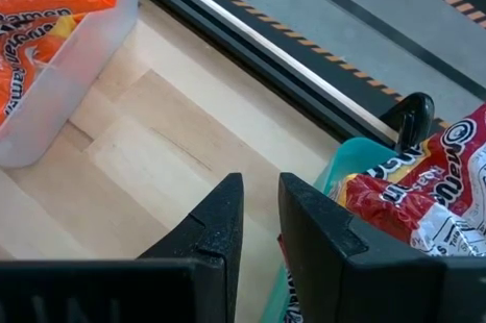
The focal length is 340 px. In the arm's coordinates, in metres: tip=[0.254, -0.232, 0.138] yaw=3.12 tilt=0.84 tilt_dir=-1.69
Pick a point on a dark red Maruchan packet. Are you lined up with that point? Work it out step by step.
Dark red Maruchan packet: pixel (450, 197)
Spot straight below the gripper: (231, 254)
Offset right in the image: about 0.073 m
Offset up in the image: about 0.005 m
Image right, in the arm's axes = (cos(yaw), sin(yaw)) = (cos(3.12), sin(3.12)) = (-1.000, 0.022)
Image up, in the arm's axes = (-sin(yaw), cos(yaw)) = (-0.022, -1.000)
Move = offset right * image right + offset up * image up = 0.073 * (-1.000, 0.022) + 0.005 * (-0.022, -1.000) = (-0.073, -0.003) m
Target = tip + move = (0.254, -0.232) + (-0.073, -0.003) = (0.181, -0.235) m
Length of the move = sqrt((-0.073)^2 + (-0.003)^2) = 0.073 m
Lined up (within 0.02 m)? 0.073 >= 0.02, so no
